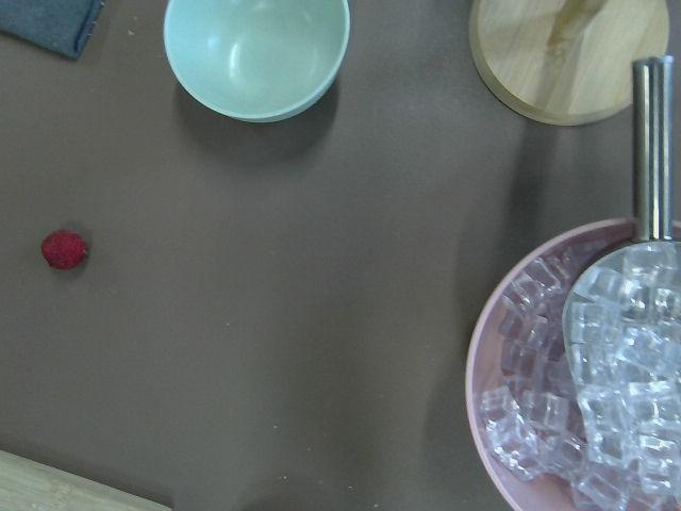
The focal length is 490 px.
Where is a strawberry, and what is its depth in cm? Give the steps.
Pixel: (64, 249)
Endpoints: (51, 234), (79, 266)
Size in pixels = sqrt((79 - 51)**2 + (266 - 234)**2) = 43 px
Actual size ~ 3.2 cm
Distance from the camera = focal length * actual size / size in pixels = 490 * 3.2 / 43 = 36.5 cm
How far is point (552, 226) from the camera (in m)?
0.38
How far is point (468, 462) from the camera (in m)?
0.37
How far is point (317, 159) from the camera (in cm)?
39.8
